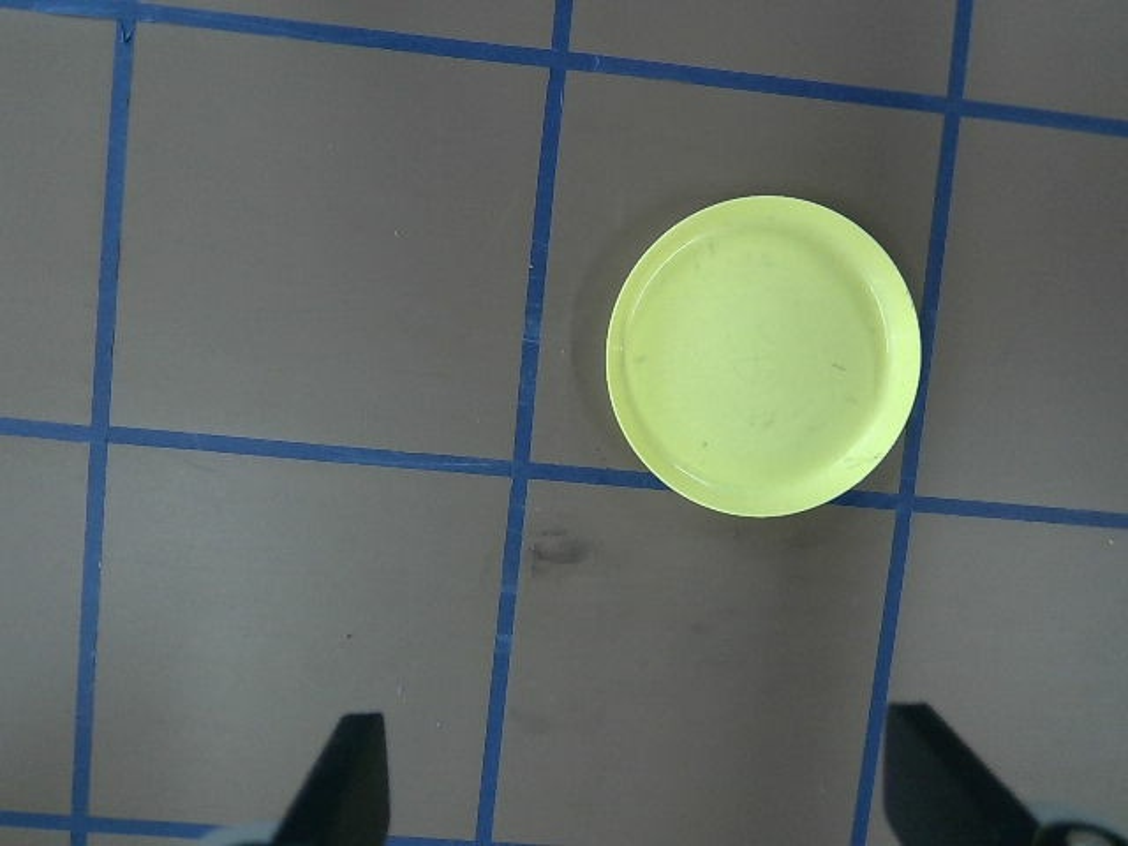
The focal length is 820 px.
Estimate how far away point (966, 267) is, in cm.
48.9
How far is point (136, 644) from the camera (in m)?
0.481
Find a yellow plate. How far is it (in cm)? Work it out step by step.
Location: (762, 355)
Edge pixels: (764, 196), (764, 517)
Span in pixels = 517 - 196 = 321 px
Real span ~ 18.5 cm
Depth = focal length * real span / span in pixels = 820 * 18.5 / 321 = 47.3 cm
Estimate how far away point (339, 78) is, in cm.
45.9
